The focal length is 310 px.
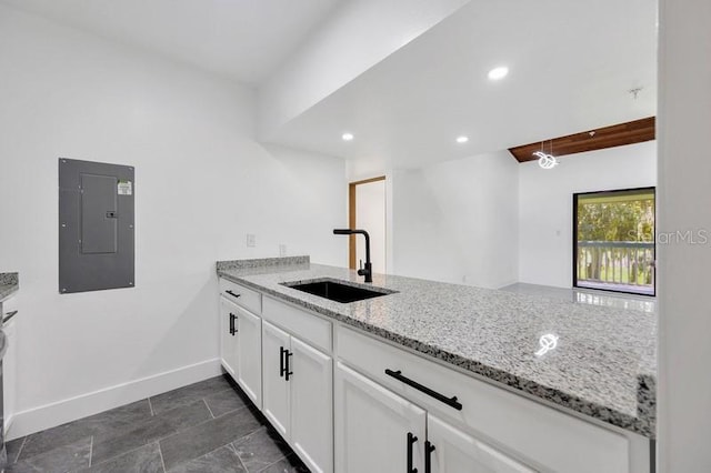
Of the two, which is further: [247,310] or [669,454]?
[247,310]

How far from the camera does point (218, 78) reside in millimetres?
2631

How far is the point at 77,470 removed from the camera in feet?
5.21

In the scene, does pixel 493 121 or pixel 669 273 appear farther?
pixel 493 121

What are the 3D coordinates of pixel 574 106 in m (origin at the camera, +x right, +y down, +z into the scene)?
(1.58, -0.94, 2.20)

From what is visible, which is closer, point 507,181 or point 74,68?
point 74,68

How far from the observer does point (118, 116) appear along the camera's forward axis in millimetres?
2180

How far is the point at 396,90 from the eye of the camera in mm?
1876

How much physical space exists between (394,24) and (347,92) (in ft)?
1.65

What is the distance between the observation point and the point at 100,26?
6.60 feet

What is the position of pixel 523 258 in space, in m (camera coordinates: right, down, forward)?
(3.96, 0.51, 7.21)

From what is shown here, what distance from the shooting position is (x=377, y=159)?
382 cm

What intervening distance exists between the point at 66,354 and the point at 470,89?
3.11 metres

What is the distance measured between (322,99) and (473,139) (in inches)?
65.8

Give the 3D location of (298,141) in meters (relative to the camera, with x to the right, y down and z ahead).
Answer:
(-0.54, -0.89, 2.87)

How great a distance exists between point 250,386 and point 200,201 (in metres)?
1.50

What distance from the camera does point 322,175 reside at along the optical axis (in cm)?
332

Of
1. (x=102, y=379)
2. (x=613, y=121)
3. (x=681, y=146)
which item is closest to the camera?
(x=681, y=146)

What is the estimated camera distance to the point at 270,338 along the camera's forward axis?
1.75 metres

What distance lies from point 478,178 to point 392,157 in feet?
9.90

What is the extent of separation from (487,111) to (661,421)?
2241mm

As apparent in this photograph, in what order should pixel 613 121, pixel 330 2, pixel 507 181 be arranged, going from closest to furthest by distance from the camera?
pixel 330 2
pixel 613 121
pixel 507 181

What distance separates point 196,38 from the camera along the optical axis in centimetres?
212
